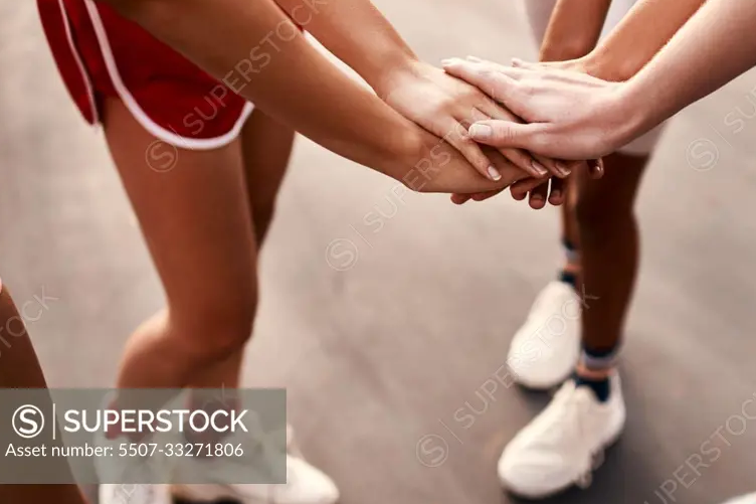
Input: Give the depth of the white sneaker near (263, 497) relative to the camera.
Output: That's 1.90 m.
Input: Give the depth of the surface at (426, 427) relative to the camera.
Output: That's 2.06 m.
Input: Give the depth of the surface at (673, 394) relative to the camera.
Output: That's 2.12 m.
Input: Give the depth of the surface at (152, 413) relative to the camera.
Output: That's 1.79 m.
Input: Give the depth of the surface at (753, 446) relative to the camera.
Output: That's 2.03 m.
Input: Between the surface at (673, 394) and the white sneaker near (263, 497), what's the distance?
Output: ~0.65 m
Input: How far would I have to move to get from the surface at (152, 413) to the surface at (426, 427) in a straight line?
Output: approx 0.44 m
